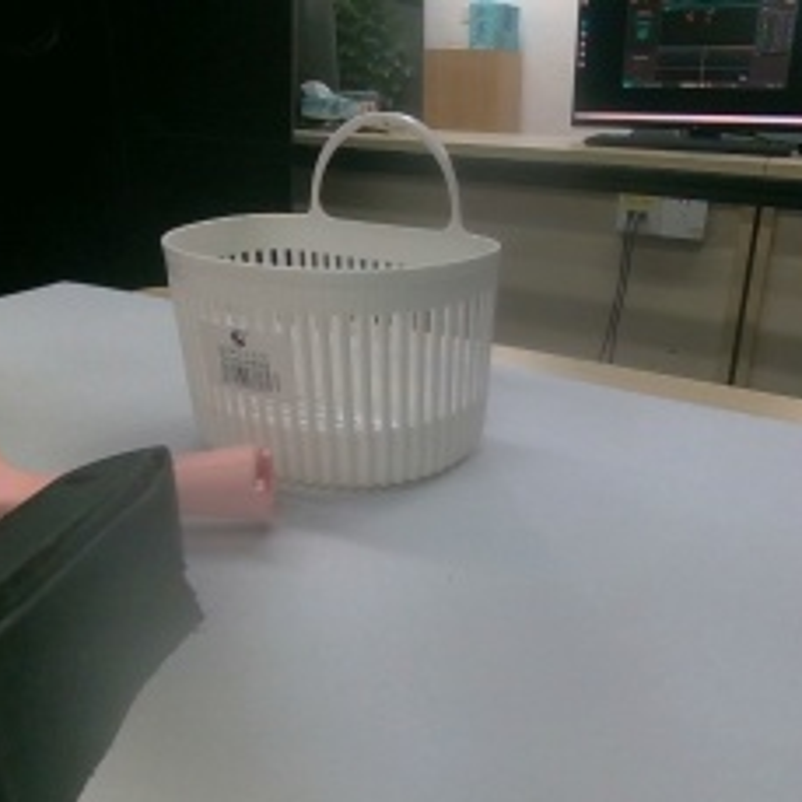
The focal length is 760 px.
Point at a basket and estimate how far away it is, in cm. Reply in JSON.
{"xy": [330, 306], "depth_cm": 29.9}
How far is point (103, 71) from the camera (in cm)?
126.2
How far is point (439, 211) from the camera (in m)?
1.629
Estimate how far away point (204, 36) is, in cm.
132.3
